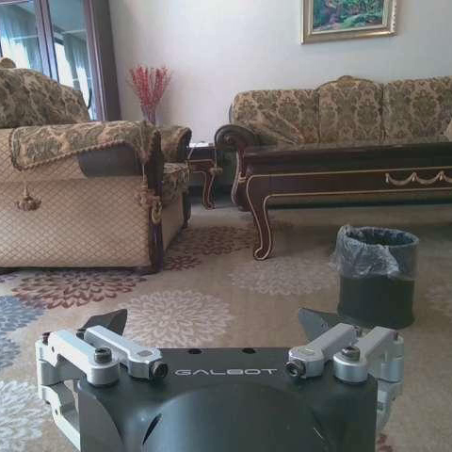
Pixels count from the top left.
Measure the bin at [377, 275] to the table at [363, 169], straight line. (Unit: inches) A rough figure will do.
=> roughly 28 in
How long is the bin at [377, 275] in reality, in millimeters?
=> roughly 320 mm
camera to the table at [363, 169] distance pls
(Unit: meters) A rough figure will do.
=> roughly 1.61 m
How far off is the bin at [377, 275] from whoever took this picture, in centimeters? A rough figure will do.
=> roughly 106 cm
